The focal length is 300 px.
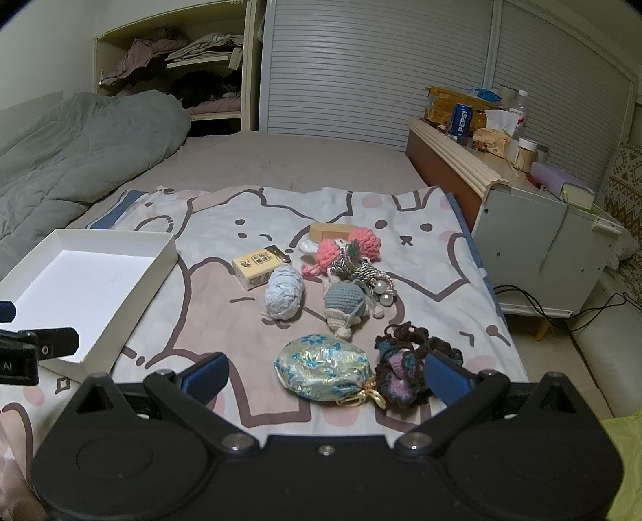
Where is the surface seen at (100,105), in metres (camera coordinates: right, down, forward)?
(-0.893, -0.644, 0.868)

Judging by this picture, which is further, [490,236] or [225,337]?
[490,236]

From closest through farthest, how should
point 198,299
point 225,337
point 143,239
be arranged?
point 225,337 < point 198,299 < point 143,239

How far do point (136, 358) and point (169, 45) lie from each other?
1.506m

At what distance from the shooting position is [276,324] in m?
0.362

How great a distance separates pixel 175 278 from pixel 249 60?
3.226ft

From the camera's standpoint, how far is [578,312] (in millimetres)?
556

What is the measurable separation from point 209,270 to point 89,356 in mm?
234

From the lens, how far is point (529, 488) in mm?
32

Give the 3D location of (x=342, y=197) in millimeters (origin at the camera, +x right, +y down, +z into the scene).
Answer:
(45, -135, 640)

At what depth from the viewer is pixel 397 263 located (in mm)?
473

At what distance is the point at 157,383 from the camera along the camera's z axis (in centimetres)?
7.4

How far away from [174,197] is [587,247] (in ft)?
3.071

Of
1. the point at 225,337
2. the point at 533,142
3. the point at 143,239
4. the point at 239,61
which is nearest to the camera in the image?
the point at 225,337

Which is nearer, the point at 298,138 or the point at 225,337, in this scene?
the point at 225,337

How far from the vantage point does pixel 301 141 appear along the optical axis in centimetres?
106.2

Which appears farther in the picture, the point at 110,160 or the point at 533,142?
the point at 110,160

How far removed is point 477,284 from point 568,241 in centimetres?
28.0

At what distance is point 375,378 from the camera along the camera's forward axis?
0.889ft

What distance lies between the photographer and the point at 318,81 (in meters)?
1.060

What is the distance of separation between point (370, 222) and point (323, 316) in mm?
249

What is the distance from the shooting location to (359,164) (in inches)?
35.48

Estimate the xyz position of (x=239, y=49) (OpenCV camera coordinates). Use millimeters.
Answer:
(-323, -838, 957)
